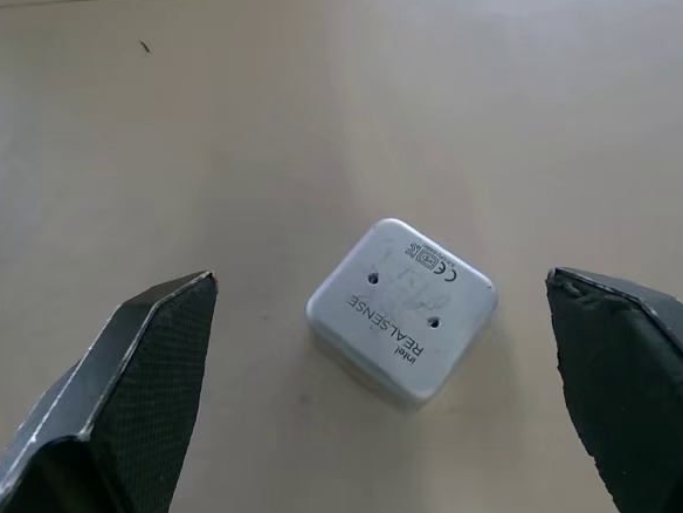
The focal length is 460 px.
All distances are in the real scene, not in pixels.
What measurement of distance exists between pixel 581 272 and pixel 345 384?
6.6 cm

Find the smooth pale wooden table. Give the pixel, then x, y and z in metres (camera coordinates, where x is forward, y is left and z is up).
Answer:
(318, 113), at (0.178, 0.009, 0.055)

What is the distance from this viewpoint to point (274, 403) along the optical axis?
4.82 inches

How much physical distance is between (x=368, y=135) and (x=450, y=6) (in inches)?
3.40

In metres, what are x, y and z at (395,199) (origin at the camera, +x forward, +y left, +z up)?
(0.158, -0.019, 0.019)

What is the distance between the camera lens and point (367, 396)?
0.13 m

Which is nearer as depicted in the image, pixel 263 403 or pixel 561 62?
pixel 263 403

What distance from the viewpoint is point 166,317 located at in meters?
0.08

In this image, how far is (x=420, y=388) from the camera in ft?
0.38

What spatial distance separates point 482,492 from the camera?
0.11m

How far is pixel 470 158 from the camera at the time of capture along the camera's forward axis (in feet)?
0.55

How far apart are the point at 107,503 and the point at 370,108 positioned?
0.16m

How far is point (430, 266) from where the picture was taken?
13.0 cm

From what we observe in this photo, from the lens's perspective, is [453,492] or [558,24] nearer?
[453,492]

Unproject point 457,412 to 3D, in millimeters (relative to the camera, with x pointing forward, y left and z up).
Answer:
(122, -31, -41)

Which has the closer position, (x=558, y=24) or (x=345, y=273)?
(x=345, y=273)

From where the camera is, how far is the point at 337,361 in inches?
5.13

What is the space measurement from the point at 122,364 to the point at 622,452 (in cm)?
7.6
